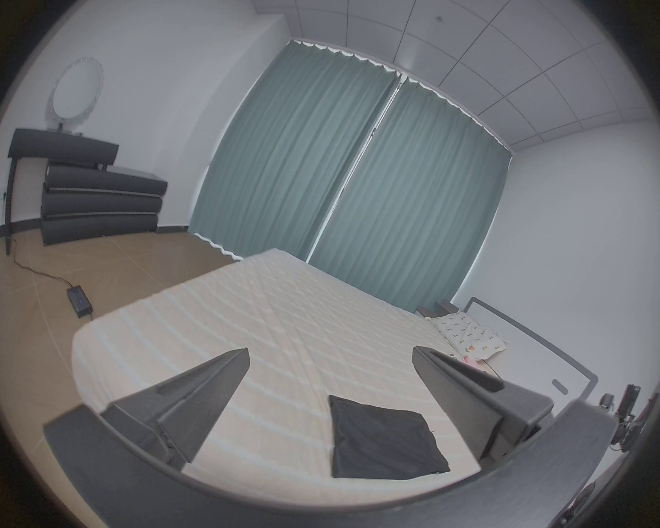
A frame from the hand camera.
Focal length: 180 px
Q: Determine whether the spot at pixel <285, 310> is positioned farther from the camera than the spot at pixel <442, 118>.
A: nope
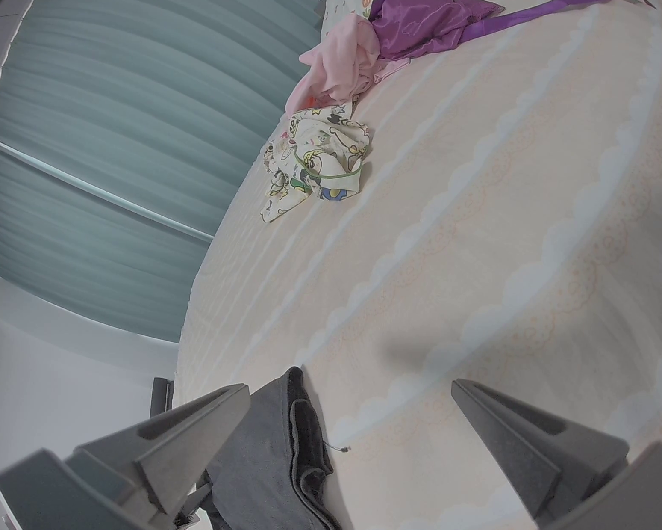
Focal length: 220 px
Q: Determine whether the spot at pixel <351, 288> is positioned farther from the camera than the spot at pixel <275, 160>.
A: nope
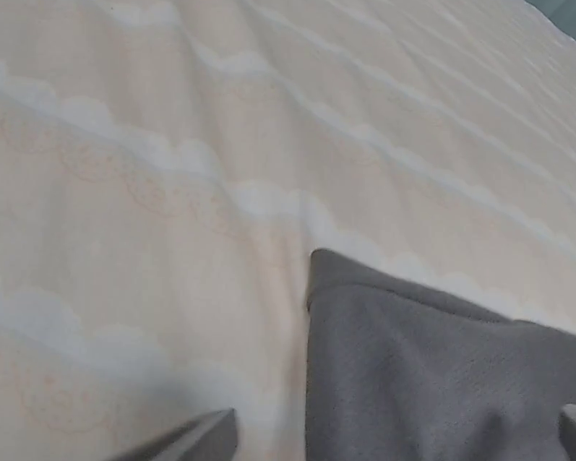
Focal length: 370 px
Q: Determine whether the spot at pixel <426, 19> is positioned farther from the camera than the spot at pixel <165, 173>.
A: yep
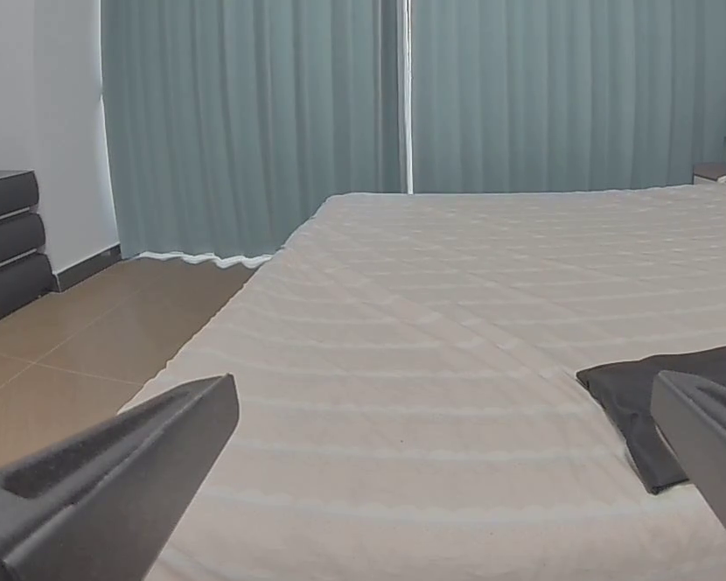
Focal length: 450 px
Q: Determine whether the spot at pixel <114, 212> is positioned farther from the camera than the spot at pixel <649, 248>.
A: yep
